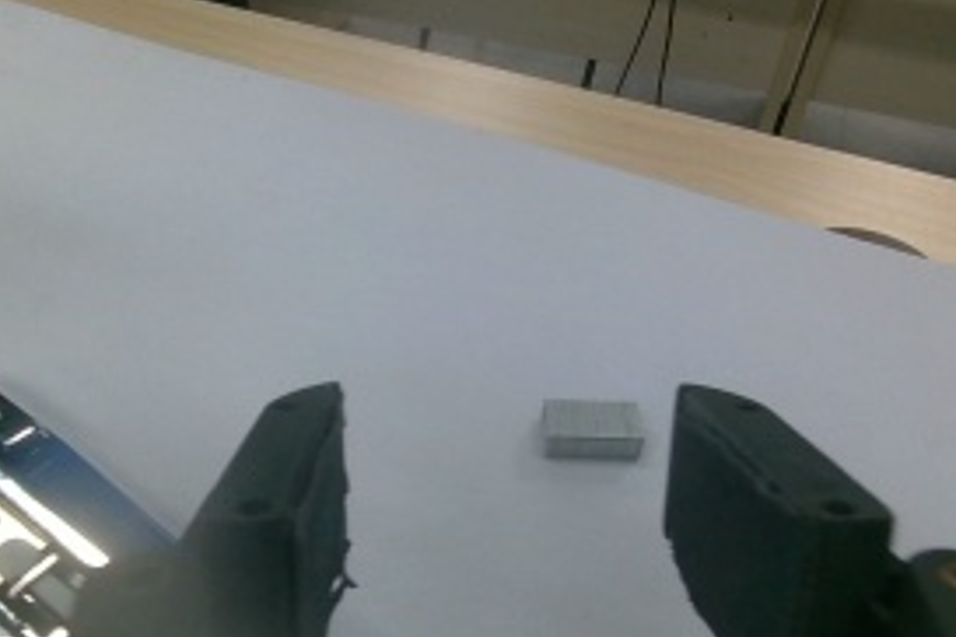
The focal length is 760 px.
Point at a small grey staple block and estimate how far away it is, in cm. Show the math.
Position in the image: (593, 428)
Edges: (544, 428), (642, 428)
Apparent size = 642 - 544 = 98 px
Real size ~ 2.4 cm
Depth = focal length * real size / apparent size = 760 * 2.4 / 98 = 18.6 cm
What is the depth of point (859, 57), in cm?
118.1
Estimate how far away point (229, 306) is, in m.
0.23
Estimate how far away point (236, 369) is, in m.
0.21
